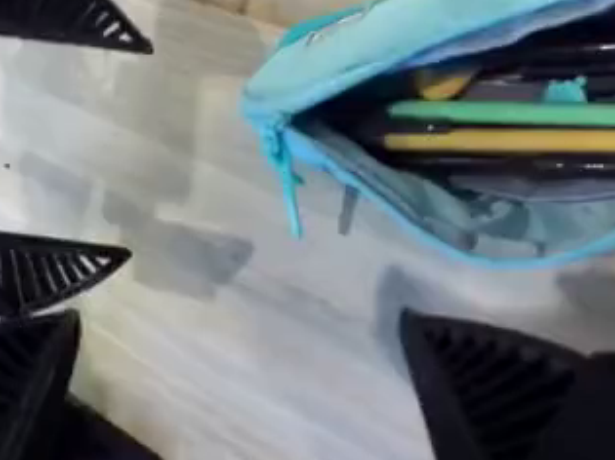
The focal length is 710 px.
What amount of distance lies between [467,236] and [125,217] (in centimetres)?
25.6

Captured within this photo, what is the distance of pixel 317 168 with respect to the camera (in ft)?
1.367

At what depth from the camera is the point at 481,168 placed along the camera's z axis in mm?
347

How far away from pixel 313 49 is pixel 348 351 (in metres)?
0.170

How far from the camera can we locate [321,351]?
1.374 ft

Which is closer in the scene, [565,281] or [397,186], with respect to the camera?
[397,186]

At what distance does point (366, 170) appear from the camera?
0.314 m

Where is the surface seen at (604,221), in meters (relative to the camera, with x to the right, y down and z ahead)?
(0.117, -0.003, 0.299)

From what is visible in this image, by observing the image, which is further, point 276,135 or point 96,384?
point 96,384

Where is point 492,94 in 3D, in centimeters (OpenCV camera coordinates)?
(8.6, -6.3, 35.0)

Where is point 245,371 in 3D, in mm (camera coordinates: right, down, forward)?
(-39, 89, 442)

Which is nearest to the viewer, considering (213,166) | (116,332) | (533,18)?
(533,18)

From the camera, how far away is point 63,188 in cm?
50.3

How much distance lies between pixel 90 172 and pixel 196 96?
0.331 feet

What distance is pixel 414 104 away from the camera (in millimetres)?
356

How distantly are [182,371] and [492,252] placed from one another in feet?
0.789

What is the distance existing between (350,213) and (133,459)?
0.738 ft

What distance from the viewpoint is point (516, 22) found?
28.9cm

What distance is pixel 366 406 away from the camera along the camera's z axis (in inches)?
16.05

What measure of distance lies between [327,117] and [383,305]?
110 mm

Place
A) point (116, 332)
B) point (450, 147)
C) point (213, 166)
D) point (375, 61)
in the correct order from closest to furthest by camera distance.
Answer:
point (375, 61)
point (450, 147)
point (213, 166)
point (116, 332)

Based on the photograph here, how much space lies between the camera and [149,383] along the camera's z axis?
47.4 cm

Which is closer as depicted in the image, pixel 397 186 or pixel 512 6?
pixel 512 6
